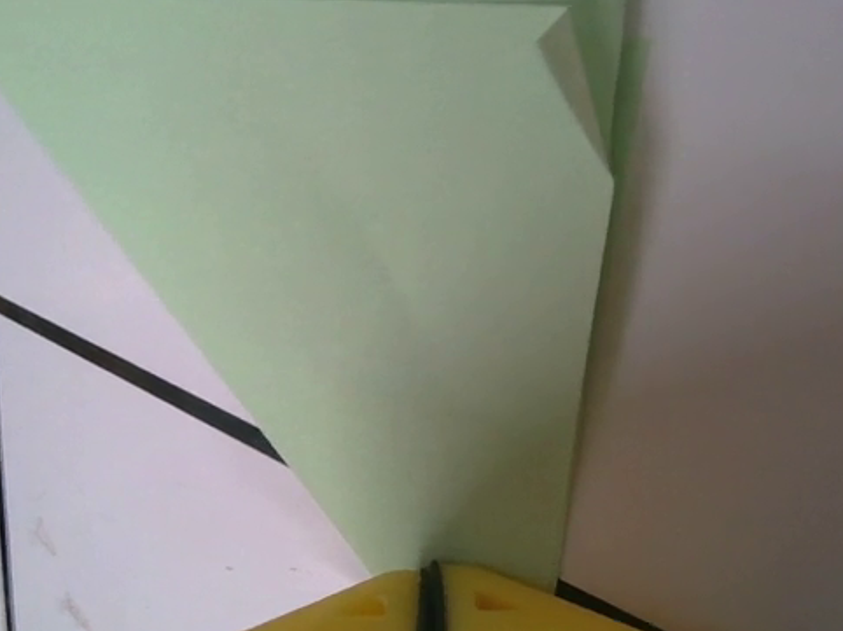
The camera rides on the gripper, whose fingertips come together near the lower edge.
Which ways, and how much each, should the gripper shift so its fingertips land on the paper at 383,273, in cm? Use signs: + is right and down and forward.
[-0.6, -4.4, 0.9]
